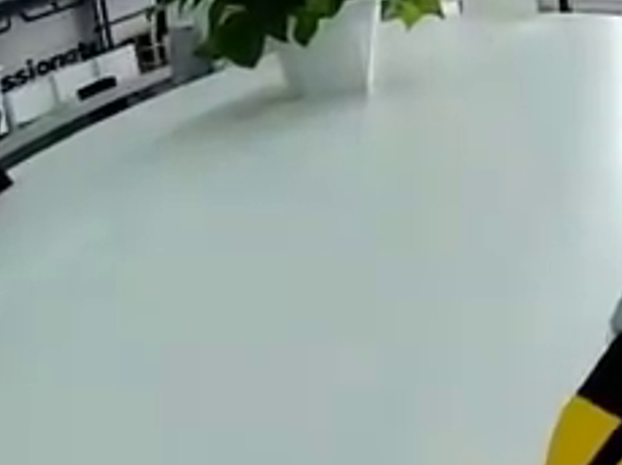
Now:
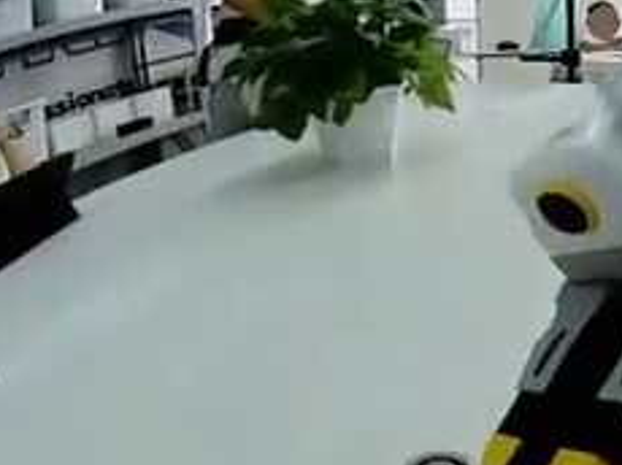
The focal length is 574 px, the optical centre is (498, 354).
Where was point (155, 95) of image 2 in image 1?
[118, 55]
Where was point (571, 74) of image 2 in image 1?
[564, 4]
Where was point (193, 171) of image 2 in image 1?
[144, 118]
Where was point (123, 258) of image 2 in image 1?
[41, 224]
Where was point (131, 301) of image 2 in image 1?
[34, 279]
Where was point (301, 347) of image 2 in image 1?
[233, 332]
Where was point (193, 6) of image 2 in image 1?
out of view
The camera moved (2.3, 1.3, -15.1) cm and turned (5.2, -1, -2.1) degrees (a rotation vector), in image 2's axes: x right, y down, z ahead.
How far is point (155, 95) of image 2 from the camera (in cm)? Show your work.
Same point in image 1: (118, 55)
Lens distortion: too large to triangulate
Depth ≈ 215.2 cm
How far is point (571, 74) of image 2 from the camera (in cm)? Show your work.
Same point in image 1: (564, 4)
Lens distortion: too large to triangulate
Depth ≈ 198.4 cm
